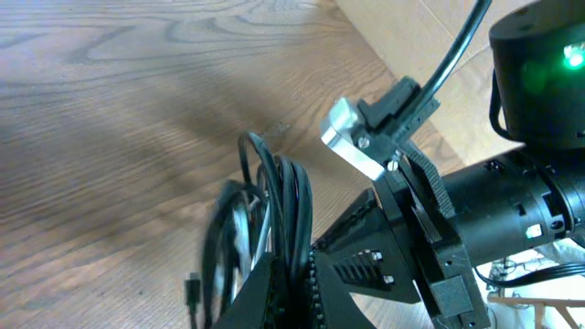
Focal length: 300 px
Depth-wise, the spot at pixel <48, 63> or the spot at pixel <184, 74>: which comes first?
The spot at pixel <48, 63> is closest.

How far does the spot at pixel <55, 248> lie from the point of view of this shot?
The camera is 272mm from the spot at pixel <55, 248>.

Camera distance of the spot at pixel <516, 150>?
170mm or so.

